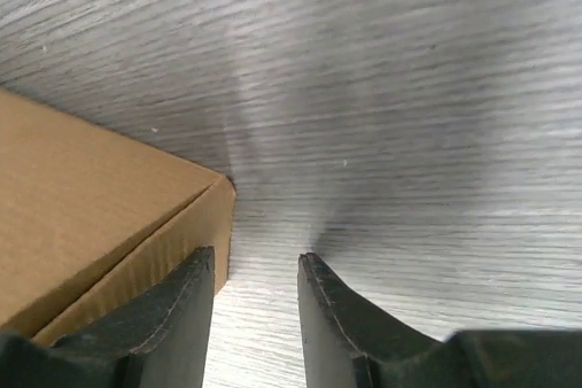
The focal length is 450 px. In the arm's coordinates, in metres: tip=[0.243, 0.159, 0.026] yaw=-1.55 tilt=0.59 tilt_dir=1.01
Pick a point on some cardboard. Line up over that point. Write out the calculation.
Cardboard: at (37, 217)
Spot straight below the gripper: (271, 239)
Gap right in the picture: about -0.038 m
Gap up in the picture: about 0.030 m
Picture right, in the arm's axes = (cos(yaw), sin(yaw)) = (cos(-1.55), sin(-1.55)) = (0.021, -1.000)
Picture up, in the arm's axes = (-sin(yaw), cos(yaw)) = (1.000, 0.021)
Move = gap right * picture right + gap up * picture up = -0.038 * (0.021, -1.000) + 0.030 * (1.000, 0.021) = (0.029, 0.039) m
Goal = tip + move = (0.243, 0.159) + (0.029, 0.039) = (0.272, 0.198) m
Length of the move = sqrt(0.029^2 + 0.039^2) = 0.049 m
Lined up before the move (within 0.02 m)? 0.049 >= 0.02, so no
